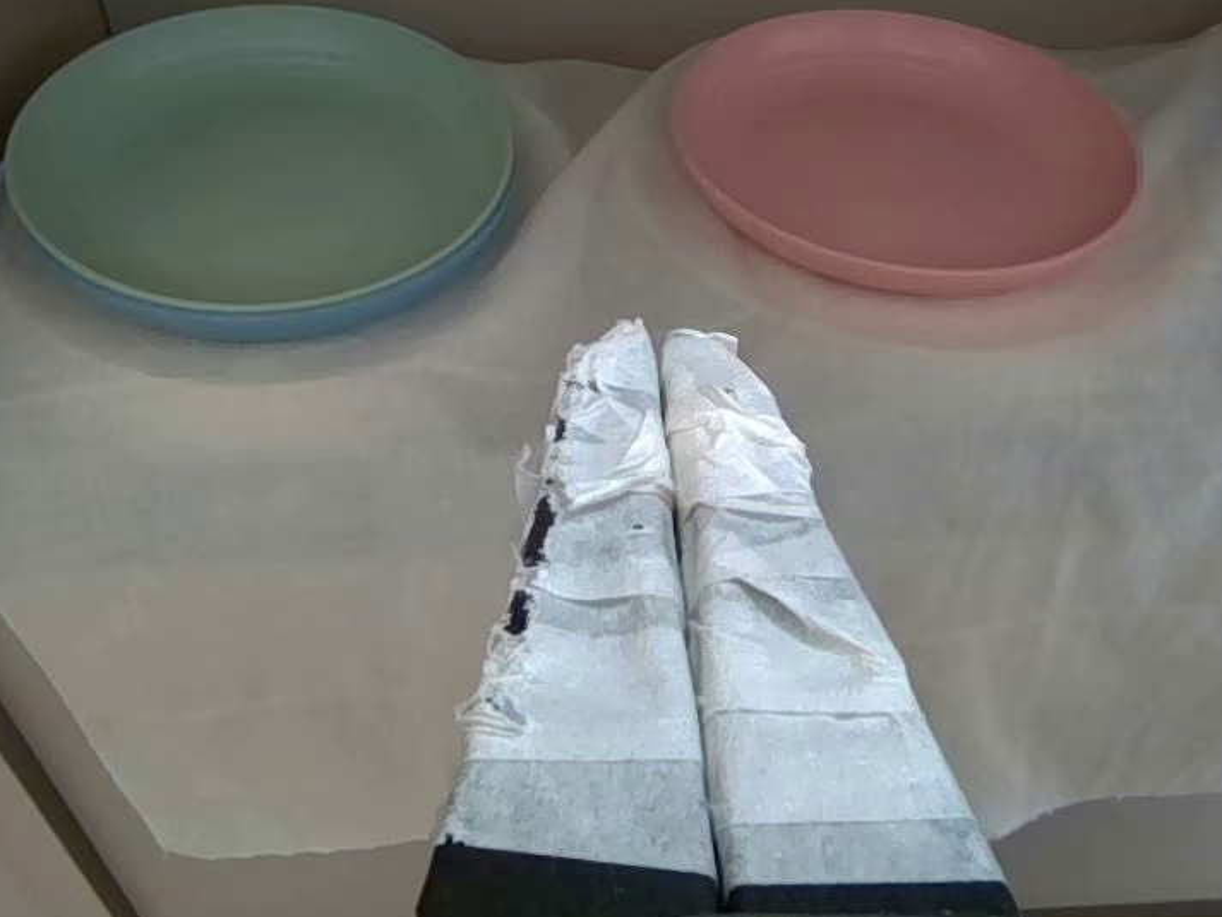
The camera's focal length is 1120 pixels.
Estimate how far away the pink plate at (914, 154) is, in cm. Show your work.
Physical size: about 19.6 cm
Edges: (672, 120), (1137, 186)
Size in the image = sqrt((1137 - 672)^2 + (186 - 120)^2) = 470 px
Depth = focal length * physical size / size in the image = 1120 * 19.6 / 470 = 46.7 cm
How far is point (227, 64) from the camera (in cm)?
50.3
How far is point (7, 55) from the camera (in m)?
0.492
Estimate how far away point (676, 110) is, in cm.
48.8
